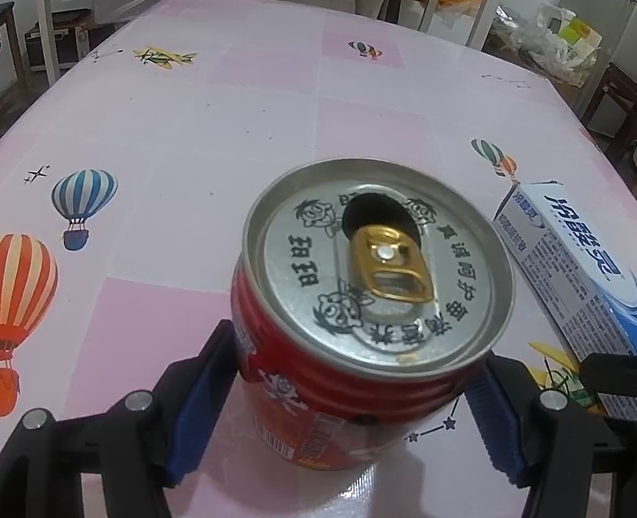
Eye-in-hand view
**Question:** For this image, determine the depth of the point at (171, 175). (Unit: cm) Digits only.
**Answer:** 21.3

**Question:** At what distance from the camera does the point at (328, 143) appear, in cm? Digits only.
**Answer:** 25.6

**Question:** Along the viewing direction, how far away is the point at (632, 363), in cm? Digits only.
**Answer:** 11.9

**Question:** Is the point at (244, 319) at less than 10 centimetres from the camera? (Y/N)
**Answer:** Y.

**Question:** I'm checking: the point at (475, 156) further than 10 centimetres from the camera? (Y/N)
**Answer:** Y.

